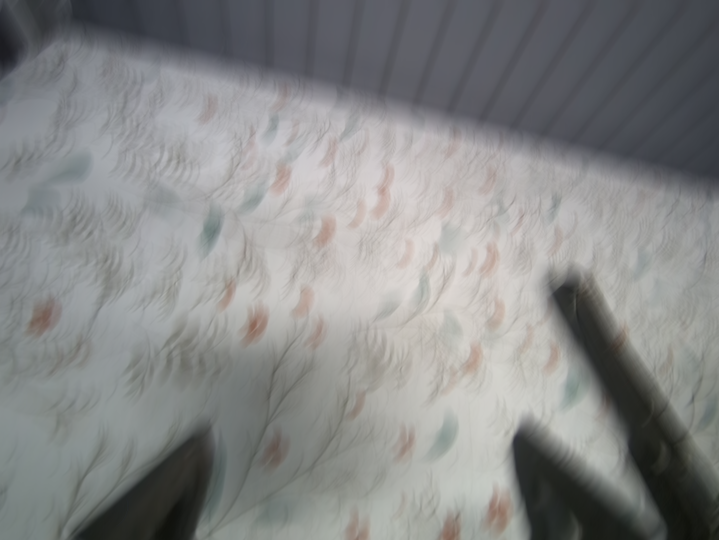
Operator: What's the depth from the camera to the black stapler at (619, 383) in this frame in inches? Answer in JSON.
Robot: {"value_in": 9.6}
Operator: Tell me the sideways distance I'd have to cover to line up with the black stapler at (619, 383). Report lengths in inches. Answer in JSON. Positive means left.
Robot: {"left_in": -8.4}
